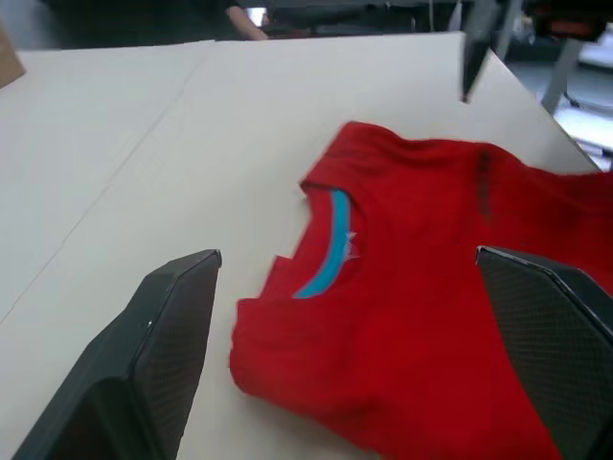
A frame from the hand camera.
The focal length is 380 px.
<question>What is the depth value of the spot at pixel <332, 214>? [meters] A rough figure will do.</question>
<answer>The estimated depth of the spot at pixel <332, 214> from the camera is 0.26 m.</answer>
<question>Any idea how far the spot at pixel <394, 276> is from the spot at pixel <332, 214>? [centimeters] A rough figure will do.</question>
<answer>In the real scene, the spot at pixel <394, 276> and the spot at pixel <332, 214> are separated by 6 cm, point to point.</answer>
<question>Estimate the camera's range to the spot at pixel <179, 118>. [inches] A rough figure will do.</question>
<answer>From the viewpoint of this photo, the spot at pixel <179, 118> is 16 in away.</answer>
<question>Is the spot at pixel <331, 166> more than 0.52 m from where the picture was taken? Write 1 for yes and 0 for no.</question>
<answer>0</answer>
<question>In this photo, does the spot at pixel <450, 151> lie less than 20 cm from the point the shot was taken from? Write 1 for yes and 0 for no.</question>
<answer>0</answer>
